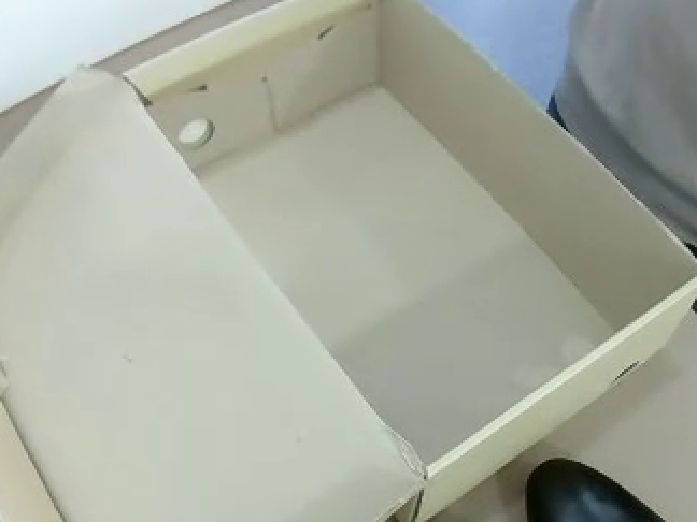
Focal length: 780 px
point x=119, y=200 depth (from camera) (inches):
19
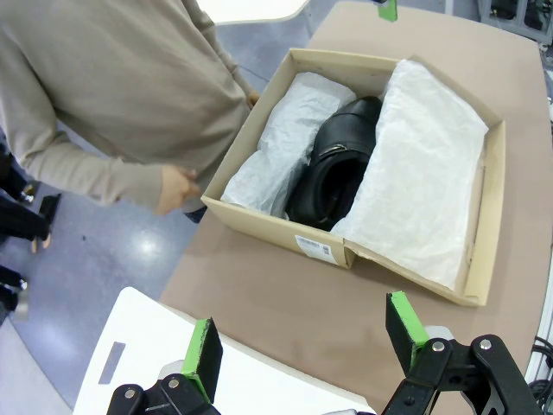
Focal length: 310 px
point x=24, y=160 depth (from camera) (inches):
16
